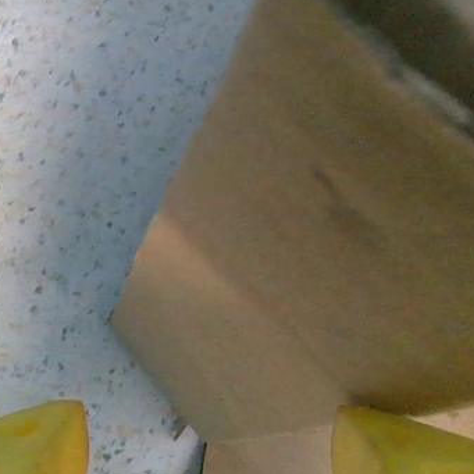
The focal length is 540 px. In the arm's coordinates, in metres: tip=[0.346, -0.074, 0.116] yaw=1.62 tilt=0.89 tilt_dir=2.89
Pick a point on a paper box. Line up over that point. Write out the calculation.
Paper box: at (412, 237)
Where the gripper would land: (104, 437)
Error right in the picture ≈ 0.004 m
Error up in the picture ≈ 0.019 m
Picture right, in the arm's axes = (cos(yaw), sin(yaw)) = (cos(1.62), sin(1.62)) = (-0.049, 0.999)
Picture up, in the arm's axes = (-sin(yaw), cos(yaw)) = (-0.999, -0.049)
Move = error right * picture right + error up * picture up = 0.004 * (-0.049, 0.999) + 0.019 * (-0.999, -0.049) = (-0.019, 0.003) m
Target = tip + move = (0.346, -0.074) + (-0.019, 0.003) = (0.327, -0.071) m
Distance to move = sqrt((-0.019)^2 + 0.003^2) = 0.019 m
Lined up already (within 0.02 m)? 0.019 < 0.02, so yes
